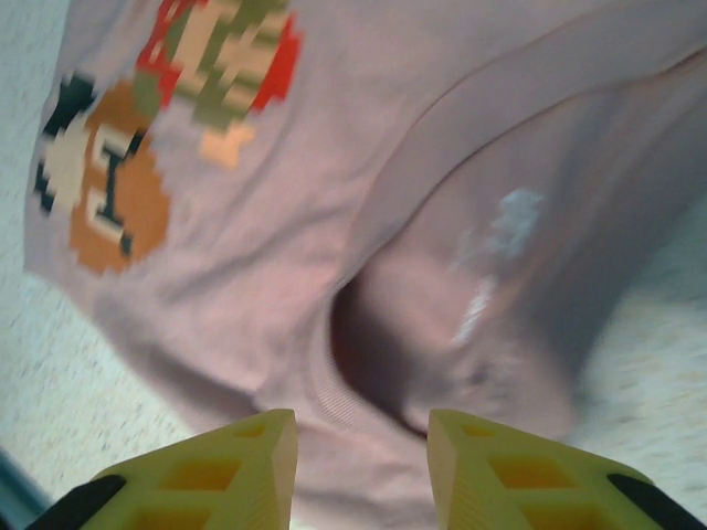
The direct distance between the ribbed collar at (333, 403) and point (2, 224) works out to 308 mm.
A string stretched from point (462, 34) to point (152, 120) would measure 146 mm.
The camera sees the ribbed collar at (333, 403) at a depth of 166 mm.
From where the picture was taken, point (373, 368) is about 168 mm away.
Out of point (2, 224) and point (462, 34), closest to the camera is point (462, 34).
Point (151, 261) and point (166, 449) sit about 168 mm from each other.
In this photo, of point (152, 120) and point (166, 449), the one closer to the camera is point (166, 449).
